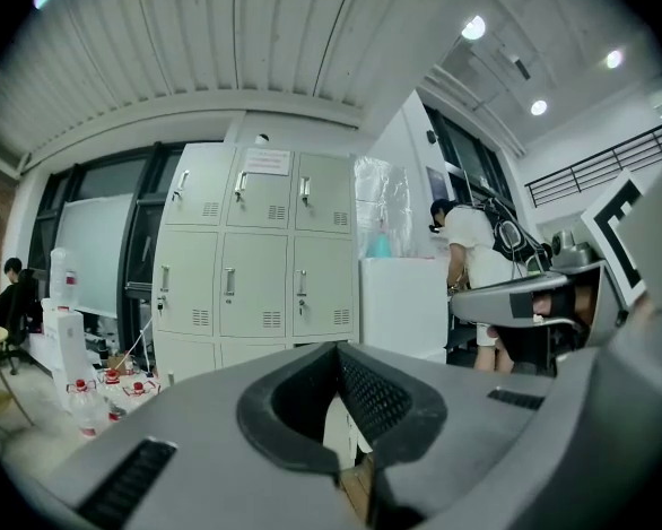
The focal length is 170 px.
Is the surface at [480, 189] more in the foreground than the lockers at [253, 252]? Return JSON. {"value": false}
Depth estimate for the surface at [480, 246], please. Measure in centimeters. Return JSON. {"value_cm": 79.1}
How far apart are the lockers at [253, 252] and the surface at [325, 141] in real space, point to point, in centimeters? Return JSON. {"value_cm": 130.3}
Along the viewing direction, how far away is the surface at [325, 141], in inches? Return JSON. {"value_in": 53.0}
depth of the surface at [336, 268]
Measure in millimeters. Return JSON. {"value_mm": 740}
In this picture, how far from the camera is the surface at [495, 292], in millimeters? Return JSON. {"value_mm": 97}
